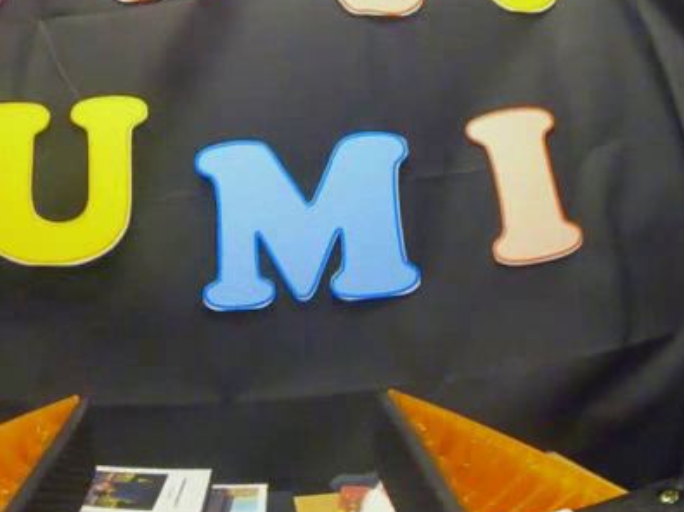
viewer distance to the spot at <671, 192> (centimetres):
93.1
the spot at <19, 369> z distance from camera (centimetres):
84.0
the spot at <355, 457> depth estimate (centimetres):
92.4
